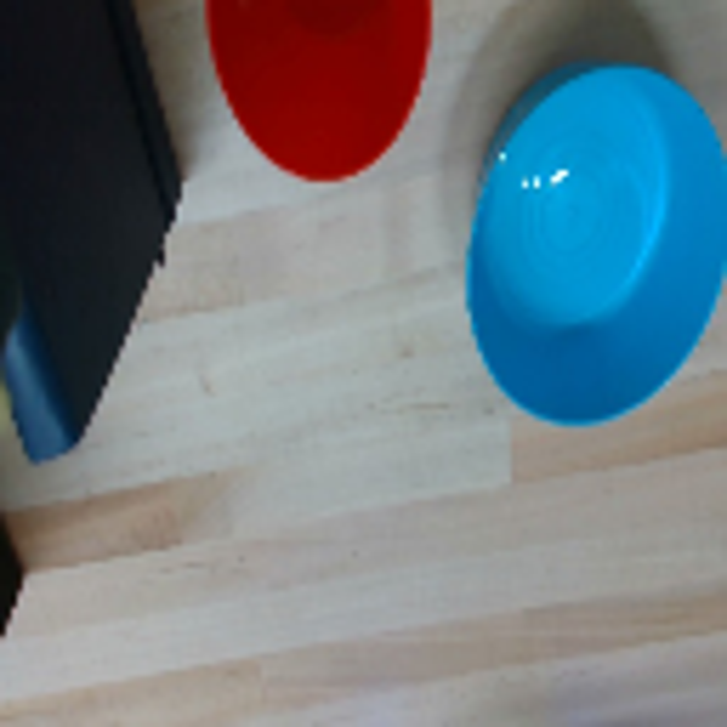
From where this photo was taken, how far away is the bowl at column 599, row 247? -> 341 millimetres
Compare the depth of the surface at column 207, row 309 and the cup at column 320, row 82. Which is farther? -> the surface at column 207, row 309
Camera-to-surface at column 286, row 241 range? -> 336 millimetres
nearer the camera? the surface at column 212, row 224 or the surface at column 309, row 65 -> the surface at column 309, row 65
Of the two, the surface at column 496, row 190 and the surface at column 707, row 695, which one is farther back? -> the surface at column 707, row 695
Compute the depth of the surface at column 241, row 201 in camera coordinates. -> 327 millimetres
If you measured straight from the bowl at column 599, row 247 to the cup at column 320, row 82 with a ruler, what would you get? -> 158 millimetres
